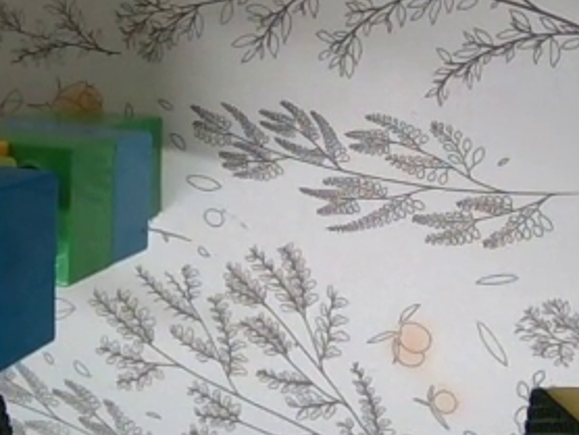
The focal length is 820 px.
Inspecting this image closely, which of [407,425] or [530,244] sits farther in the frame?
[407,425]

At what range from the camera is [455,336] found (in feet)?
0.78

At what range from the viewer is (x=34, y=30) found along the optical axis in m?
0.26

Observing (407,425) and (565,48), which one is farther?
(407,425)

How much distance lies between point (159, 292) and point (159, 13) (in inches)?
3.50

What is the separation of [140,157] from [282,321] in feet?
0.22

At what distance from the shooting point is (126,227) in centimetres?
22.3

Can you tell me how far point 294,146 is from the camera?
0.787 ft

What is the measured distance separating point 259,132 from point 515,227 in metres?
0.08

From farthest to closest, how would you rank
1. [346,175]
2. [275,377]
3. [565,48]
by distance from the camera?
[275,377], [346,175], [565,48]

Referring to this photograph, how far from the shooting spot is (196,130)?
0.815ft

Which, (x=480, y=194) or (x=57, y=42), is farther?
(x=57, y=42)

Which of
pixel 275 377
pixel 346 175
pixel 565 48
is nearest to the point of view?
pixel 565 48

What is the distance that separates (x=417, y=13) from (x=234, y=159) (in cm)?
7.0

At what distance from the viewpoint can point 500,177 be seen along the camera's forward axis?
22.4 cm

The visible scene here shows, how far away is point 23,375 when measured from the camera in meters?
0.29

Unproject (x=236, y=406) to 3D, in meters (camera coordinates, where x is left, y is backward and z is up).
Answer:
(0.017, -0.266, -0.059)

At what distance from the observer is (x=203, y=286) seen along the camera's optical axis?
0.852 ft

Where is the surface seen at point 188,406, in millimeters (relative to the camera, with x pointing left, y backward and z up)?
(33, -271, -61)

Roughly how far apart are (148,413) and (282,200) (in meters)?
0.09

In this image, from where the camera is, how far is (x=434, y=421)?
0.809 feet

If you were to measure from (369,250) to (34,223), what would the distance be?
4.78 inches

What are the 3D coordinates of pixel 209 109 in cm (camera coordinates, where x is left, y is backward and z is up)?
(2.5, -24.5, 3.3)
